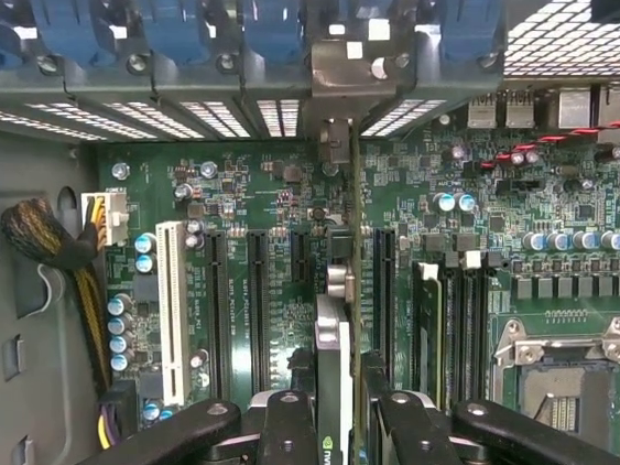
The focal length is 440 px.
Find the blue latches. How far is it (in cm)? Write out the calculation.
Position in the image: (273, 23)
Endpoints: (246, 25), (301, 25)
Apparent size = 301 - 246 = 55 px
True size ≈ 1.1 cm
Depth = focal length * true size / apparent size = 440 * 1.1 / 55 = 8.8 cm
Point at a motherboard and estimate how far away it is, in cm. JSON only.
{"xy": [236, 206], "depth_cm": 21.1}
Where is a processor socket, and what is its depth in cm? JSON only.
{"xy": [567, 376], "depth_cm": 22.1}
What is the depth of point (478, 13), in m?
0.09
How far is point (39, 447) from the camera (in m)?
0.17
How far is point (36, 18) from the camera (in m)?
0.09
